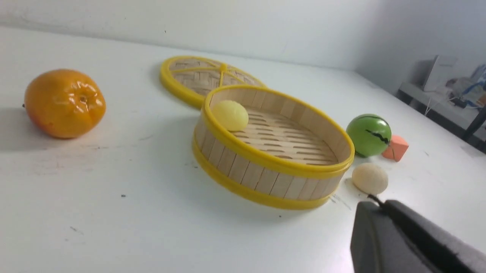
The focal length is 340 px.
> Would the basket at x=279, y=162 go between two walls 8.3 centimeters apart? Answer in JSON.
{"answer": false}
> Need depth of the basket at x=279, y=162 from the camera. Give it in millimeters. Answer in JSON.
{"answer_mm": 385}
